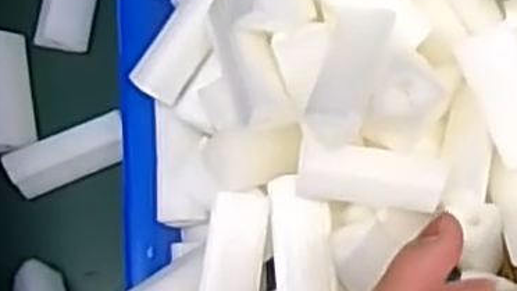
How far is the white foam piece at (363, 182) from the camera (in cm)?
27.8
